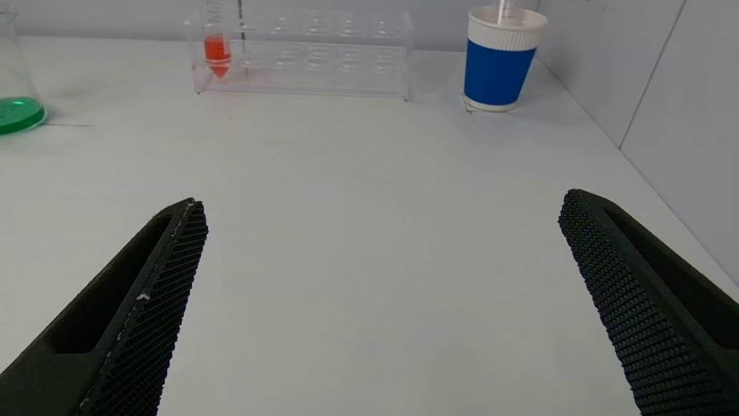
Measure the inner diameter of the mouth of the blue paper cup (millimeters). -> 65 mm
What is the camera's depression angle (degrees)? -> 36°
